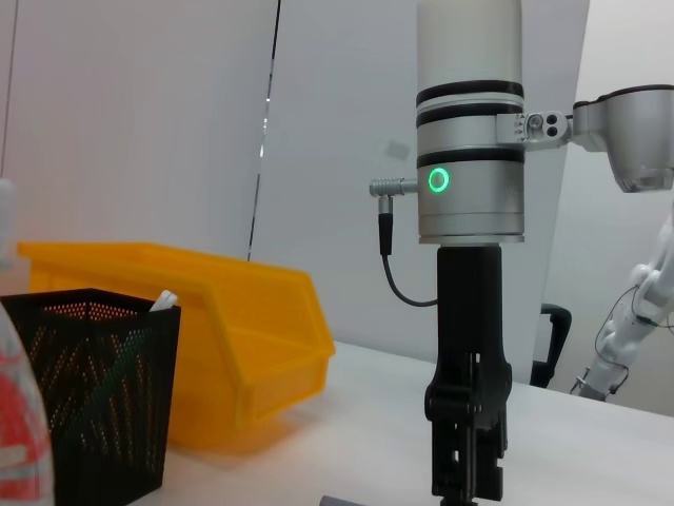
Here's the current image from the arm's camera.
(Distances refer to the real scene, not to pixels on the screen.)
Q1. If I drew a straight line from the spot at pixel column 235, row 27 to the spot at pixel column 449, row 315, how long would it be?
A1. about 0.613 meters

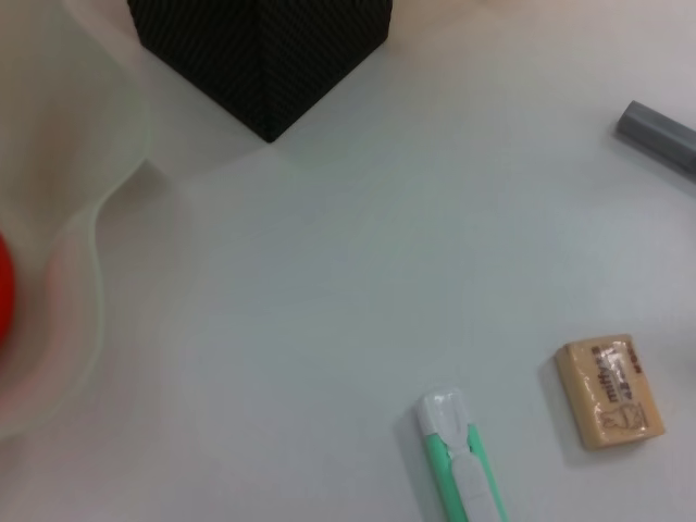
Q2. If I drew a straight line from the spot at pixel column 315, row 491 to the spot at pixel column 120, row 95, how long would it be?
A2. about 0.131 meters

